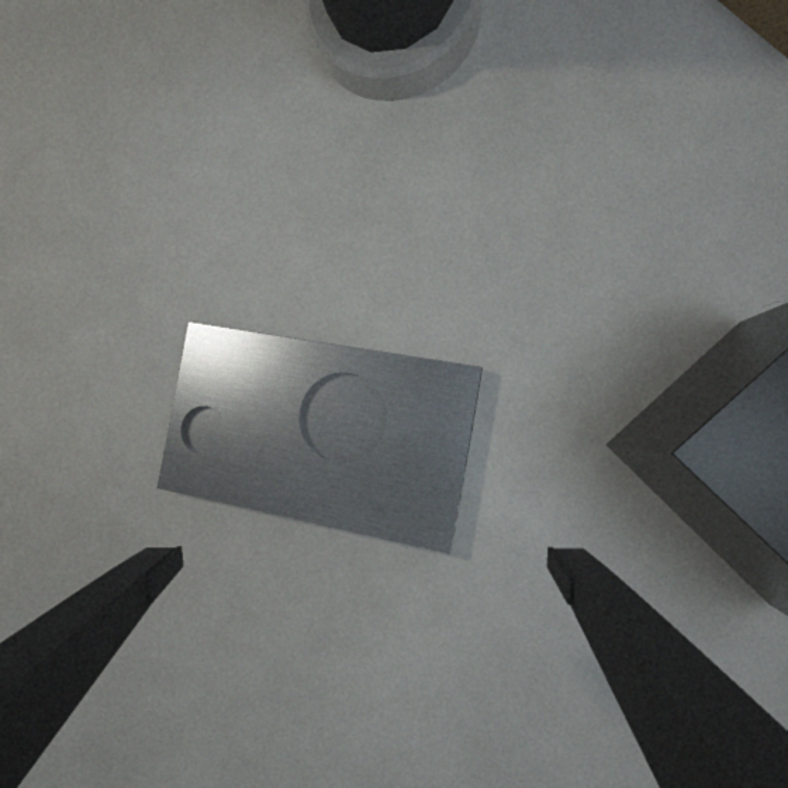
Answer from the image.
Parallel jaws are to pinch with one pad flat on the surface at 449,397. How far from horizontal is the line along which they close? 90 deg
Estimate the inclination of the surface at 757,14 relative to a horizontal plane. 90 deg
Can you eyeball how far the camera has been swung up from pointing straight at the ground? 11 deg
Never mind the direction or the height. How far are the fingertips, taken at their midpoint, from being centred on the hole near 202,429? 12 centimeters
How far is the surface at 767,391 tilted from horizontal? 0 deg
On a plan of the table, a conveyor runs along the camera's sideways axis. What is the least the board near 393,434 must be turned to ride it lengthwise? 10 deg
